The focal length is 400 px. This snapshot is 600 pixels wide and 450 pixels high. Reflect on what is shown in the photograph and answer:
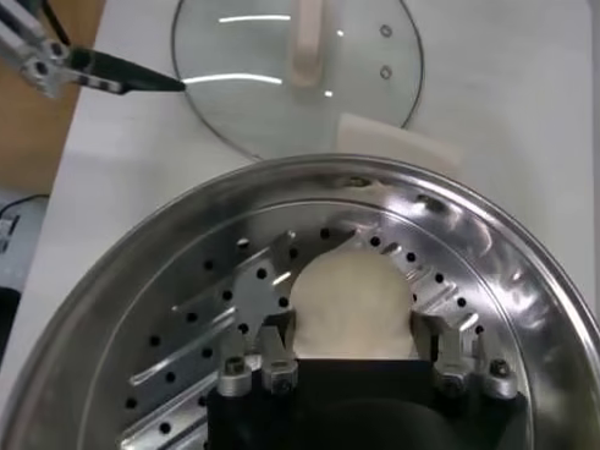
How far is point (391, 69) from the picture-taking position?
0.452m

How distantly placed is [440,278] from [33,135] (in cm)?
126.4

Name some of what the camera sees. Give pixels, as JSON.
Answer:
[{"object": "steamer tray", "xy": [526, 294]}]

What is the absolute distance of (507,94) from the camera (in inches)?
18.26

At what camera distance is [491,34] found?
47.8cm

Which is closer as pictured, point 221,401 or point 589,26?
point 221,401

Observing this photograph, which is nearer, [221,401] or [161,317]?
[221,401]

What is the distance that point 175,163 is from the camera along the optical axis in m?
0.416

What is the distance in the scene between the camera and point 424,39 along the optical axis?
46.6 cm

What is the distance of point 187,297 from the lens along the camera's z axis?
0.265 metres

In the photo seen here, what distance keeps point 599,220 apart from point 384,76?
0.306m

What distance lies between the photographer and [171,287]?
0.861 feet

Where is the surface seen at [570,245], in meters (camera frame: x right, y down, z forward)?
(0.312, 0.023, 0.434)

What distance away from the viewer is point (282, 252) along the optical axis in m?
0.267

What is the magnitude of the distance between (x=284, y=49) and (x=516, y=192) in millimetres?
309

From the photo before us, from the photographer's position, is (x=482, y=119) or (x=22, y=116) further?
(x=22, y=116)

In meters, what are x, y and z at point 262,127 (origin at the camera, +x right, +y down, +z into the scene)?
(-0.039, -0.102, 0.426)

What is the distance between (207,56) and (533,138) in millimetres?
387
